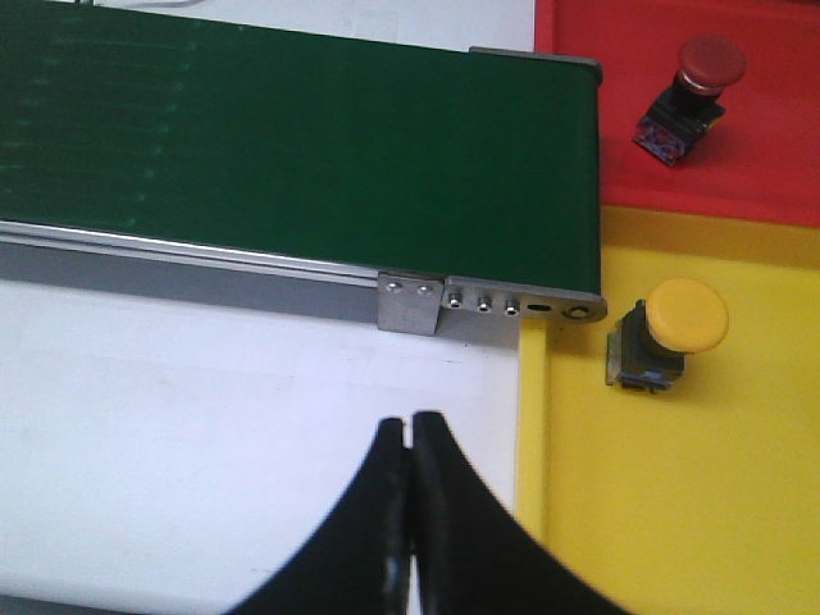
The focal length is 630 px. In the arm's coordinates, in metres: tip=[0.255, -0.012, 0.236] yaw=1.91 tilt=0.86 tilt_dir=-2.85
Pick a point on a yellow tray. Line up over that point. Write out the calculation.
Yellow tray: at (675, 496)
Spot straight below the gripper: (400, 573)
Gap right in the image ~ 0.144 m
Gap up in the image ~ 0.035 m
Image right, in the arm's axes = (cos(yaw), sin(yaw)) = (cos(1.91), sin(1.91)) = (-0.333, 0.943)
Image up, in the arm's axes = (-sin(yaw), cos(yaw)) = (-0.943, -0.333)
Move = gap right * image right + gap up * image up = 0.144 * (-0.333, 0.943) + 0.035 * (-0.943, -0.333) = (-0.081, 0.124) m
New position = tip + move = (0.255, -0.012) + (-0.081, 0.124) = (0.174, 0.112) m
Length of the move = sqrt((-0.081)**2 + 0.124**2) = 0.148 m
Lined up already (within 0.02 m)? 0.148 >= 0.02, so no
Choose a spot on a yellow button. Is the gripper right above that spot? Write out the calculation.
Yellow button: at (687, 314)
Spot straight below the gripper: (400, 573)
Gap right in the image ~ 0.133 m
Gap up in the image ~ 0.104 m
Image right, in the arm's axes = (cos(yaw), sin(yaw)) = (cos(1.91), sin(1.91)) = (-0.333, 0.943)
Image up, in the arm's axes = (-sin(yaw), cos(yaw)) = (-0.943, -0.333)
Move = gap right * image right + gap up * image up = 0.133 * (-0.333, 0.943) + 0.104 * (-0.943, -0.333) = (-0.142, 0.091) m
New position = tip + move = (0.255, -0.012) + (-0.142, 0.091) = (0.113, 0.079) m
Length of the move = sqrt((-0.142)**2 + 0.091**2) = 0.169 m
Lined up (within 0.02 m)? 0.169 >= 0.02, so no
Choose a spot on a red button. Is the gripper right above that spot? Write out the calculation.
Red button: at (713, 63)
Spot straight below the gripper: (400, 573)
Gap right in the image ~ 0.179 m
Gap up in the image ~ 0.260 m
Image right, in the arm's axes = (cos(yaw), sin(yaw)) = (cos(1.91), sin(1.91)) = (-0.333, 0.943)
Image up, in the arm's axes = (-sin(yaw), cos(yaw)) = (-0.943, -0.333)
Move = gap right * image right + gap up * image up = 0.179 * (-0.333, 0.943) + 0.260 * (-0.943, -0.333) = (-0.305, 0.082) m
New position = tip + move = (0.255, -0.012) + (-0.305, 0.082) = (-0.050, 0.070) m
Length of the move = sqrt((-0.305)**2 + 0.082**2) = 0.316 m
Lined up (within 0.02 m)? 0.316 >= 0.02, so no
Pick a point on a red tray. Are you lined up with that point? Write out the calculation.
Red tray: at (756, 169)
Spot straight below the gripper: (400, 573)
Gap right in the image ~ 0.241 m
Gap up in the image ~ 0.247 m
Image right, in the arm's axes = (cos(yaw), sin(yaw)) = (cos(1.91), sin(1.91)) = (-0.333, 0.943)
Image up, in the arm's axes = (-sin(yaw), cos(yaw)) = (-0.943, -0.333)
Move = gap right * image right + gap up * image up = 0.241 * (-0.333, 0.943) + 0.247 * (-0.943, -0.333) = (-0.313, 0.145) m
New position = tip + move = (0.255, -0.012) + (-0.313, 0.145) = (-0.058, 0.133) m
Length of the move = sqrt((-0.313)**2 + 0.145**2) = 0.345 m
Lined up (within 0.02 m)? 0.345 >= 0.02, so no
